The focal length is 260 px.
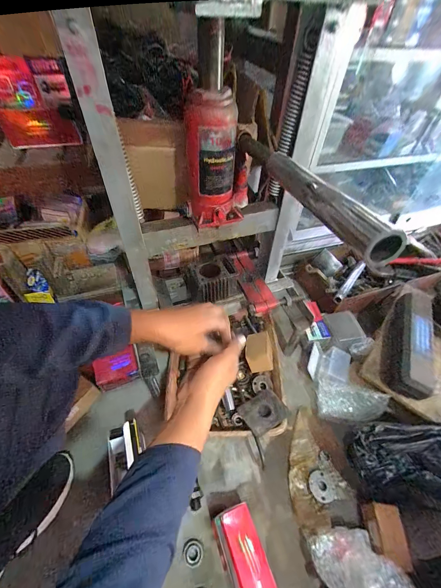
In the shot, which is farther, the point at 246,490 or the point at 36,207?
the point at 36,207

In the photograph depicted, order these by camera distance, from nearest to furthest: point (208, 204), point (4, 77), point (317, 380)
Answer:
point (208, 204), point (4, 77), point (317, 380)

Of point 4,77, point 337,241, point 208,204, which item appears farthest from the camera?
point 337,241

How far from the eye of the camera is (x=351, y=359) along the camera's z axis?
673 millimetres

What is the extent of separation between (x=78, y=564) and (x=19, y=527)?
0.333 metres

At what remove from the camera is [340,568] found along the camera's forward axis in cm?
42.5

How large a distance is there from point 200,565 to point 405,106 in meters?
1.829

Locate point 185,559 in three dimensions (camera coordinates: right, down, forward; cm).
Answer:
(-6.3, 48.1, 47.3)

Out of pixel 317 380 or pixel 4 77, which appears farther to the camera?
pixel 317 380

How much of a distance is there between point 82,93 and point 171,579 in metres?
0.754

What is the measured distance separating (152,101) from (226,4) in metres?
0.136

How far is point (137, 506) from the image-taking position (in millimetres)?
285

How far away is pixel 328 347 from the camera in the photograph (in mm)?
710

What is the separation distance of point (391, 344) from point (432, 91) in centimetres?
140.4

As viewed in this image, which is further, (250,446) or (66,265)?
(66,265)

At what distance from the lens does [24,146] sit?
1.731 ft

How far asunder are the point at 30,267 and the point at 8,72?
1.358 feet

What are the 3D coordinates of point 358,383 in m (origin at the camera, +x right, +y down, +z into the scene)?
(0.328, 0.212, 0.623)

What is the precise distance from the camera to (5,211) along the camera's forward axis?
67.7cm

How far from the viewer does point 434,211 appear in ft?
3.037

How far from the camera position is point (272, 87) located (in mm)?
496

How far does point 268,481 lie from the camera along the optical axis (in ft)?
1.825

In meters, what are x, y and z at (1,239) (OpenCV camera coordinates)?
(-0.543, -0.135, 0.649)
